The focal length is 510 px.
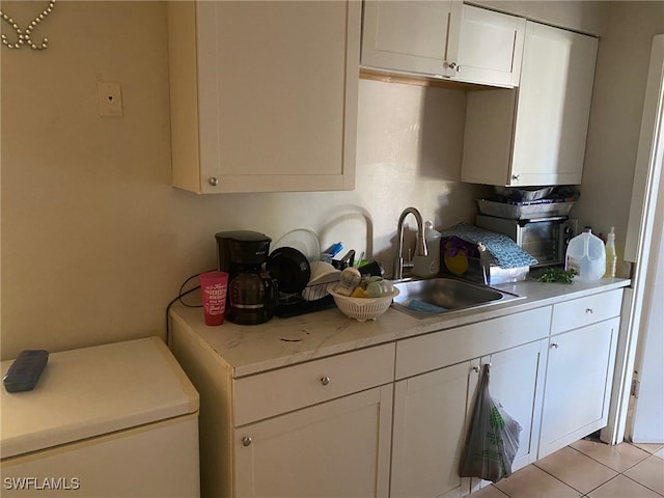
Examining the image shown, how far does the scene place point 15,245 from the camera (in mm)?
1596

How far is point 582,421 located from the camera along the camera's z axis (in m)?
2.56

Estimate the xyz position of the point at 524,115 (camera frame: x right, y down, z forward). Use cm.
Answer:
(88, -61, 235)

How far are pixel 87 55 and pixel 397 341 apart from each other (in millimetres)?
1362

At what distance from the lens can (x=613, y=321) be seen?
2.55 metres

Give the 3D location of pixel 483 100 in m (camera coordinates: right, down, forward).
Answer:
(0.73, -0.71, 2.46)

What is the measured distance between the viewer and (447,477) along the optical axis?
2039 mm

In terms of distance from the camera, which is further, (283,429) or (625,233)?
(625,233)

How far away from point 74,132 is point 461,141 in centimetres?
175

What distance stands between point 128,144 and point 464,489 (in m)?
1.85

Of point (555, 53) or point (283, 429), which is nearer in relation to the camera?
point (283, 429)

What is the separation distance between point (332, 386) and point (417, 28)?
52.5 inches

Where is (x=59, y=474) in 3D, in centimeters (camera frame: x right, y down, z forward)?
(-66, 55, 125)

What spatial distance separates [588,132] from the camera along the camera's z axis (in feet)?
8.68

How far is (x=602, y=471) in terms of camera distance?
2.47m

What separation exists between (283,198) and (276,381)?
32.0 inches

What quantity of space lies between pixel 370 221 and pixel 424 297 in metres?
0.44

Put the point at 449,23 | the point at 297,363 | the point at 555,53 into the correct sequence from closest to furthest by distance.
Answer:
the point at 297,363 → the point at 449,23 → the point at 555,53

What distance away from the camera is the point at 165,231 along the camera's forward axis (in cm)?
184

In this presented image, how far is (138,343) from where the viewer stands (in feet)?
5.86

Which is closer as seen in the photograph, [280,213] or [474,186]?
[280,213]

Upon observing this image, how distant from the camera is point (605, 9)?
2.54m

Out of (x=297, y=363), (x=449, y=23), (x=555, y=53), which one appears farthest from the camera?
(x=555, y=53)
